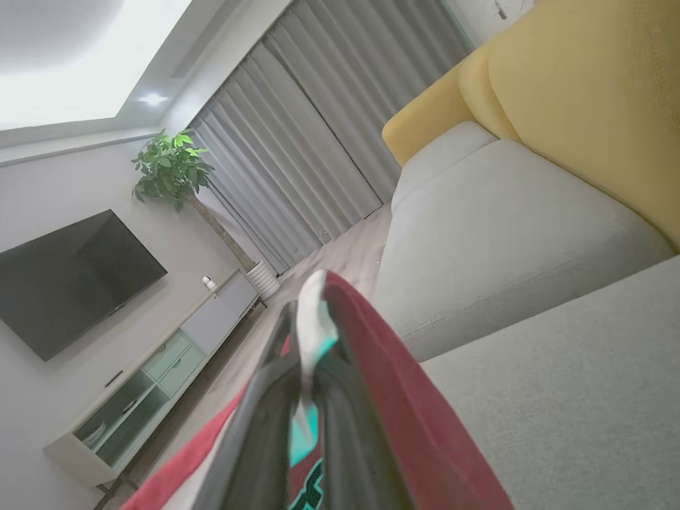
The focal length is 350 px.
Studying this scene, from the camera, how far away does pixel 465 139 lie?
203.6 centimetres

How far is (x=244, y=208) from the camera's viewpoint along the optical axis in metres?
4.391

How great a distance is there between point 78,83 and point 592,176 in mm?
3526

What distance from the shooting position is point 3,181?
90.27 inches

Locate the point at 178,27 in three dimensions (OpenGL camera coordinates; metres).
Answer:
(-1.493, 2.102, -3.210)

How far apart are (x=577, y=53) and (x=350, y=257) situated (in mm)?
2522

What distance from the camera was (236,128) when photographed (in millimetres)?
4031

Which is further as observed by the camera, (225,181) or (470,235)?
(225,181)

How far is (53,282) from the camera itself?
2.221 m

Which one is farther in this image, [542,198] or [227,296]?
[227,296]

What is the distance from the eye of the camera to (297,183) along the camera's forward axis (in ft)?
13.657

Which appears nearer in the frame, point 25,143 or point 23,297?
point 23,297

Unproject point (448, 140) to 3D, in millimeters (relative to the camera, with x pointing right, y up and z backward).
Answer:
(676, 713, -2325)

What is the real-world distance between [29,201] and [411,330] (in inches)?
118.65

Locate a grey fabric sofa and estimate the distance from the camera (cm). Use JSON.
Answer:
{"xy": [523, 219], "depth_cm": 78.3}

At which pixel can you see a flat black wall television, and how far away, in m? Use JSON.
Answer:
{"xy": [62, 279], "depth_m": 2.282}

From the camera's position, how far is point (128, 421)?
77.37 inches

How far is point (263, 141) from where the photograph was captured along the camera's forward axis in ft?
13.225

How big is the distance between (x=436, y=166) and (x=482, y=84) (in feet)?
1.435
